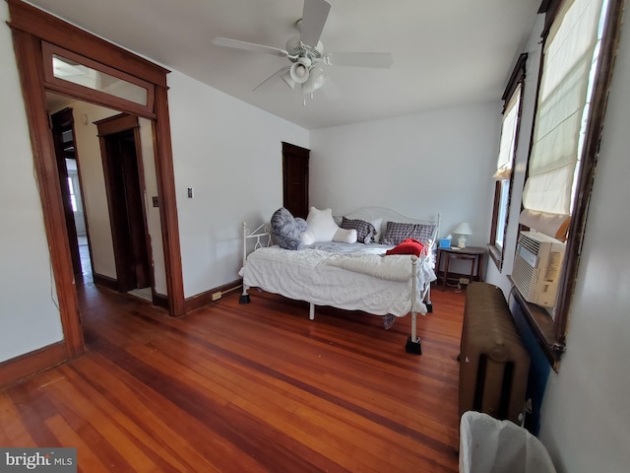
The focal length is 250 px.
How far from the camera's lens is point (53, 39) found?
1699 mm

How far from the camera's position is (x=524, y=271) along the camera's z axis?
1.34m

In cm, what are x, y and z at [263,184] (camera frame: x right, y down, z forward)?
(-75, -75, 363)

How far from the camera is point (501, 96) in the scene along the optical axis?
9.81 ft

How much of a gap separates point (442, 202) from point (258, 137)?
110 inches

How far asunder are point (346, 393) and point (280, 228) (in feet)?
6.02

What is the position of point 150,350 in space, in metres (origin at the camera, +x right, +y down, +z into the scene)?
(-1.36, 0.94, 2.06)

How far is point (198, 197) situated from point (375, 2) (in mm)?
2304

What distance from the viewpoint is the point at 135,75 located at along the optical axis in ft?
7.03

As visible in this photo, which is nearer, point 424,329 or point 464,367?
point 464,367

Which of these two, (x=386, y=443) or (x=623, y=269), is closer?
(x=623, y=269)

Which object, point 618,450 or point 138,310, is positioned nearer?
point 618,450

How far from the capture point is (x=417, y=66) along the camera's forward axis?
2301 mm

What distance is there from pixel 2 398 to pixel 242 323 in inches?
61.3

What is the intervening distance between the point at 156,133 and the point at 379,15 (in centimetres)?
212

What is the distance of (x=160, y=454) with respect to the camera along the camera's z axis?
1.22 meters

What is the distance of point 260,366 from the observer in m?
1.88

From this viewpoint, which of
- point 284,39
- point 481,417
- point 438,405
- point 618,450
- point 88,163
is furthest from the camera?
point 88,163

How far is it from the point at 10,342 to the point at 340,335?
2.36 metres

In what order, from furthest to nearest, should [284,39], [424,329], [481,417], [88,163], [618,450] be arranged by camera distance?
[88,163]
[424,329]
[284,39]
[481,417]
[618,450]

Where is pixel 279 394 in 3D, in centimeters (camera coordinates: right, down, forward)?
(-23, 101, 160)

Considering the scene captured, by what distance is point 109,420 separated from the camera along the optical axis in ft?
4.63

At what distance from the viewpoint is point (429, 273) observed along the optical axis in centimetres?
243
